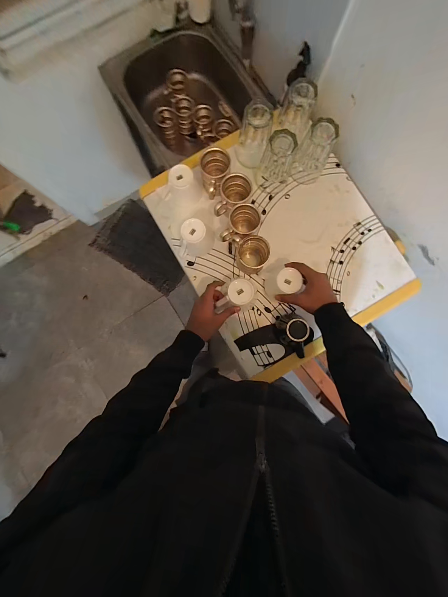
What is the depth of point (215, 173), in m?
0.546
